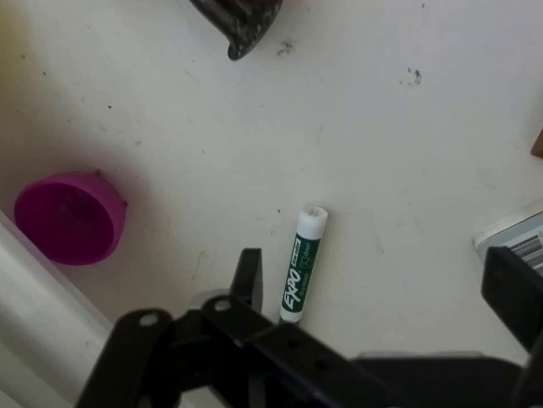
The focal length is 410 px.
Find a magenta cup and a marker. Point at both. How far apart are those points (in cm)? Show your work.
Magenta cup: at (69, 210), depth ≈ 27.1 cm
Marker: at (313, 216), depth ≈ 26.9 cm
Difference in the image plane ≈ 15.9 cm
Depth difference = 27.1 - 26.9 = 0.2 cm
Total distance = sqrt(difference in the image plane^2 + depth difference^2) = sqrt(15.9^2 + 0.2^2) = 15.9 cm
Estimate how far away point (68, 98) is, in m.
0.247
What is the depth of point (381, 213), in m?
0.286
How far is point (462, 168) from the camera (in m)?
0.270
